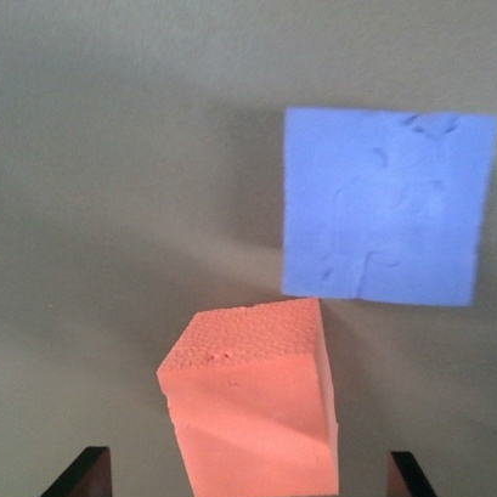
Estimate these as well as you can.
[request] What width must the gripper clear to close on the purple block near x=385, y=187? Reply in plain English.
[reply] To fit around the purple block near x=385, y=187, the fingers should spread 0.060 m.
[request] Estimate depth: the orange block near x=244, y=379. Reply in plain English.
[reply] The scene depth at the orange block near x=244, y=379 is 0.170 m.
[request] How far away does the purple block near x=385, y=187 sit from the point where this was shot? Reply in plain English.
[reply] The photo places the purple block near x=385, y=187 at a depth of 0.143 m.
